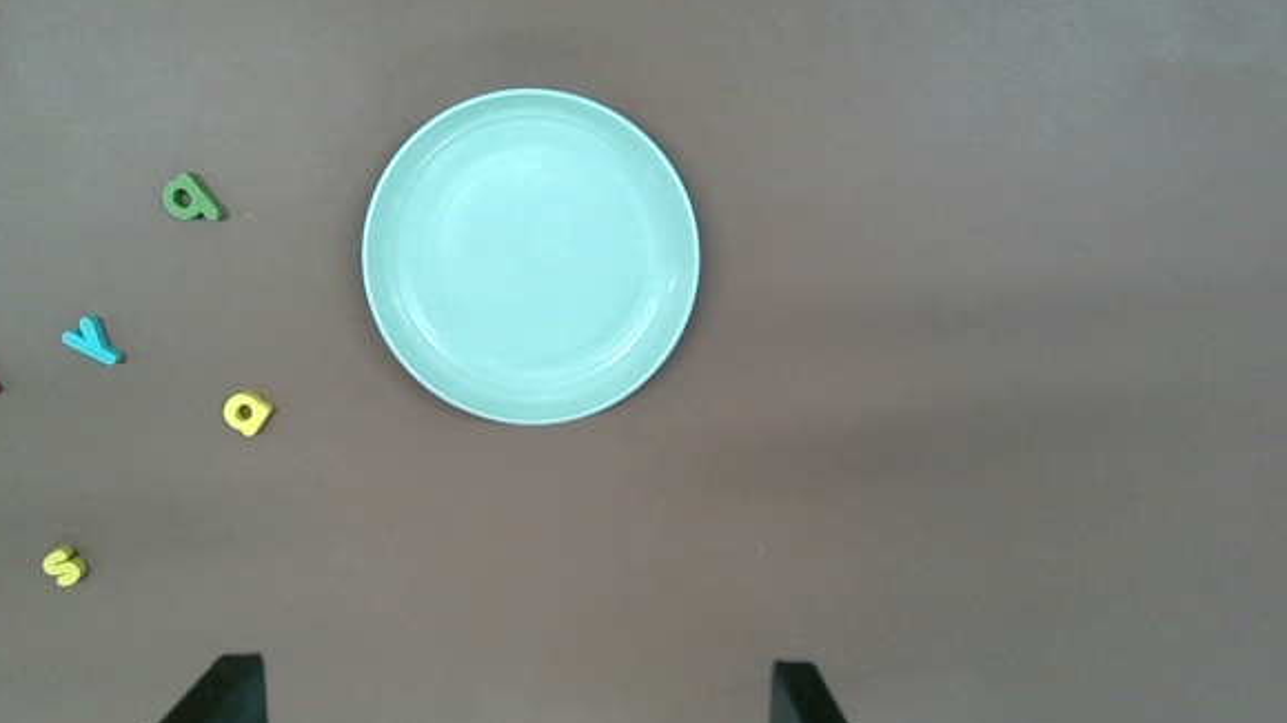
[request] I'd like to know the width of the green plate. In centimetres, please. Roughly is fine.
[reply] about 20 cm
